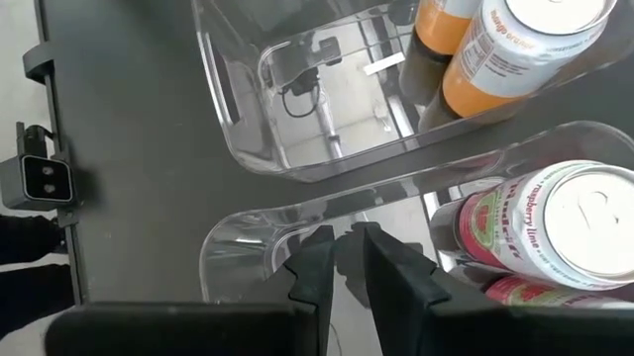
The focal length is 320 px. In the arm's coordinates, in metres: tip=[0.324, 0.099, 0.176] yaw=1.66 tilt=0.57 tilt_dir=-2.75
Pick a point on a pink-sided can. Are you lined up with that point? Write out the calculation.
Pink-sided can: at (545, 227)
Going straight down, the gripper lands at: (368, 237)
Gap right in the image ≈ 0.088 m
Gap up in the image ≈ 0.003 m
Image right, in the arm's axes = (cos(yaw), sin(yaw)) = (cos(1.66), sin(1.66)) = (-0.089, 0.996)
Image up, in the arm's axes = (-sin(yaw), cos(yaw)) = (-0.996, -0.089)
Move = gap right × image right + gap up × image up = 0.088 × (-0.089, 0.996) + 0.003 × (-0.996, -0.089) = (-0.011, 0.087) m
New position = tip + move = (0.324, 0.099) + (-0.011, 0.087) = (0.313, 0.186) m
Distance to move = √((-0.011)² + 0.087²) = 0.088 m
Lined up (within 0.02 m)? 0.088 ≥ 0.02, so no
